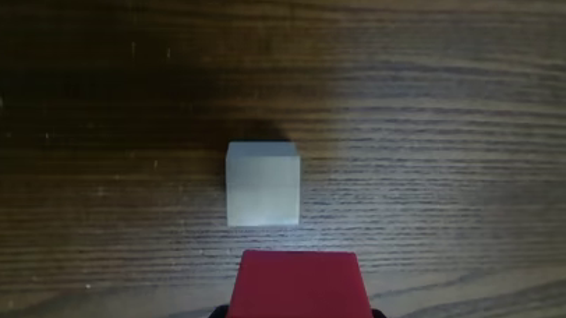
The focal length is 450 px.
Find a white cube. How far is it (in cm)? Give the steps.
Position in the image: (261, 161)
Opposite edges: (226, 183), (299, 183)
Size in the image = 299 - 226 = 73 px
Actual size ~ 2.6 cm
Depth = focal length * actual size / size in the image = 450 * 2.6 / 73 = 16.0 cm
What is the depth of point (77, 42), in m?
0.17
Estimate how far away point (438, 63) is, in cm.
18.0
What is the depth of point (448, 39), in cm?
17.9
